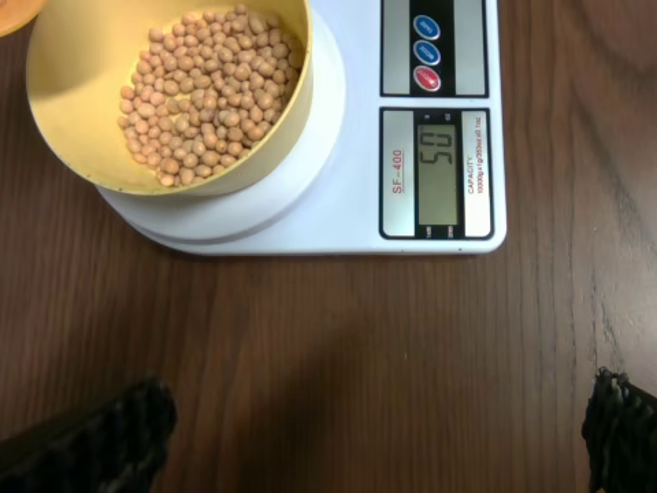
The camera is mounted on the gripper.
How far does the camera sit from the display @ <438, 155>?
21.9 centimetres
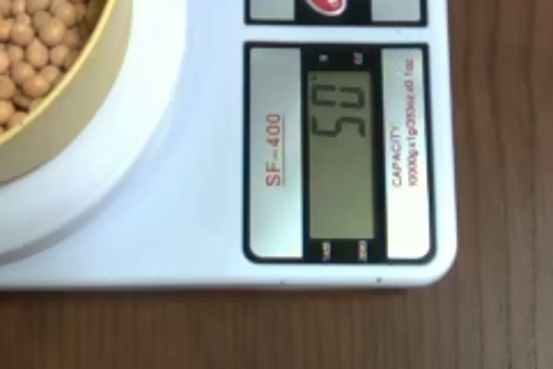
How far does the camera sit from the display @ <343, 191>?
21.4 centimetres
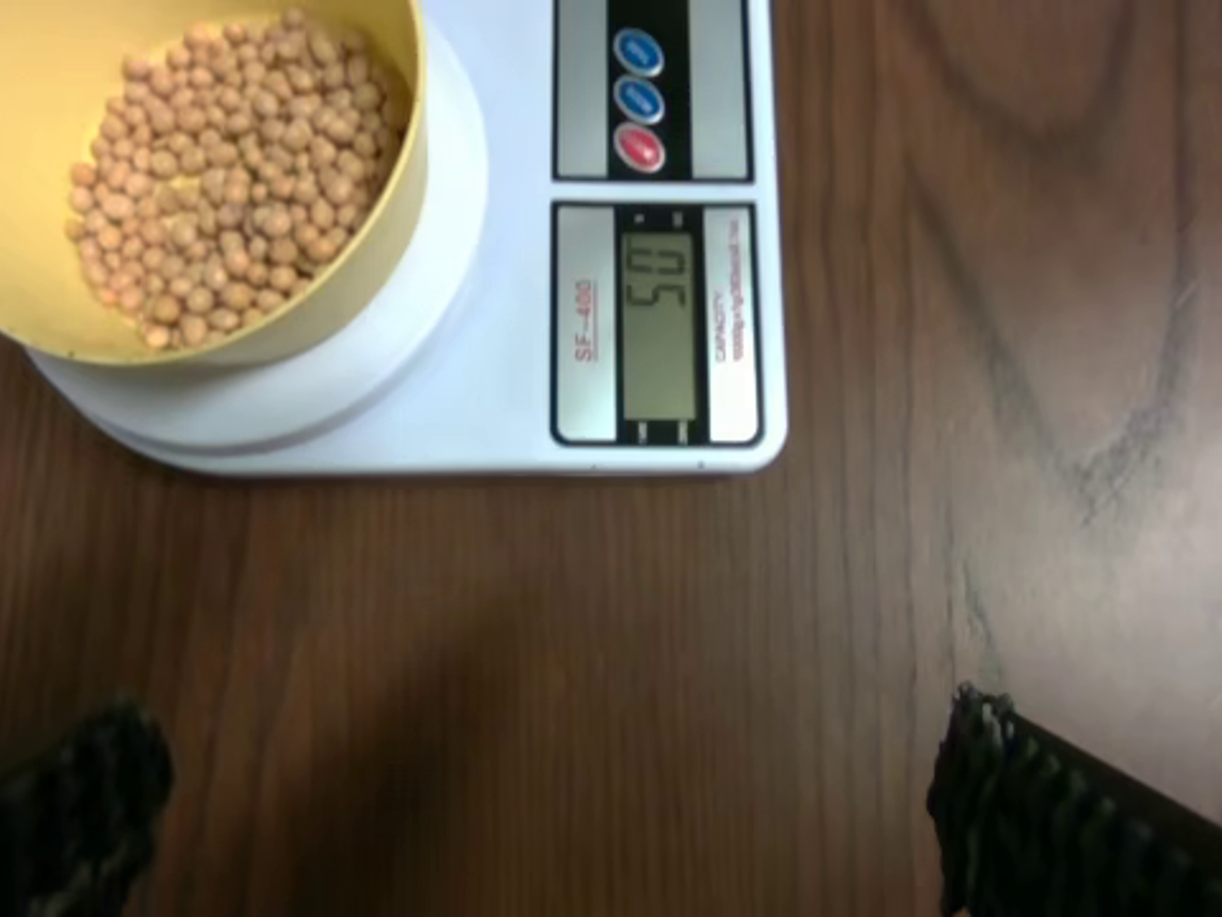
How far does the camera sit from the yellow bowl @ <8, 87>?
19.5 centimetres
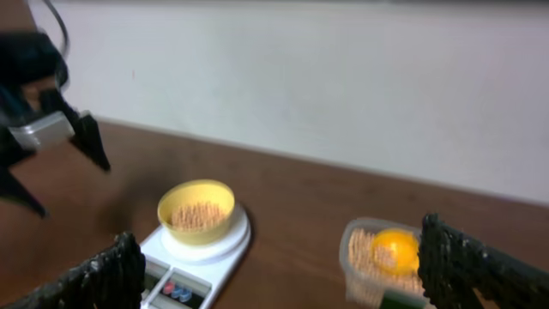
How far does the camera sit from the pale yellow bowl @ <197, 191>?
48.5 centimetres
